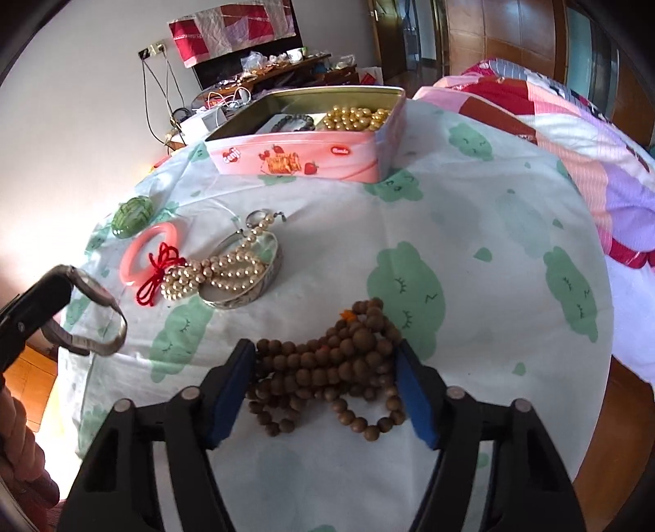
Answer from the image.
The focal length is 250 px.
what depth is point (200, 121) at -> About 90.1 centimeters from the camera.
